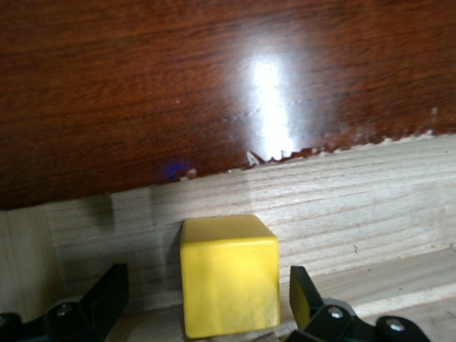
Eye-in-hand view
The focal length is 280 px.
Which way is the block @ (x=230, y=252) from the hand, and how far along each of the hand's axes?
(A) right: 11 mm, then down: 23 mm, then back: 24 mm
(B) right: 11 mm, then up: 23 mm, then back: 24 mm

(B)

